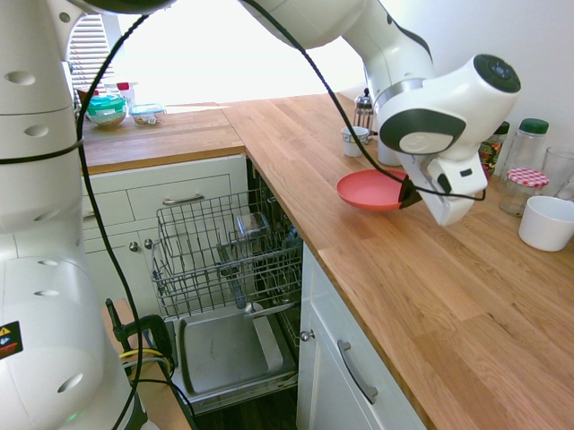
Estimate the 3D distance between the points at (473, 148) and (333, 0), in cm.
32.5
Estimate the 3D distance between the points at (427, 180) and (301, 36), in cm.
37.4
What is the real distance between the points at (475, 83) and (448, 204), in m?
0.197
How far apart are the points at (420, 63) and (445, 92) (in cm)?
6.7
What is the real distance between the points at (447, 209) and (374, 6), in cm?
32.0
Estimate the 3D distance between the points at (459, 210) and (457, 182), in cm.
5.5
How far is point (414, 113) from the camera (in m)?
0.437
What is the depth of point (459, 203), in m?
0.549
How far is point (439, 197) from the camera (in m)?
0.584
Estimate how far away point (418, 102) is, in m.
0.437
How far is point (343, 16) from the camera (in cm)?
31.5
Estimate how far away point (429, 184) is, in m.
0.599
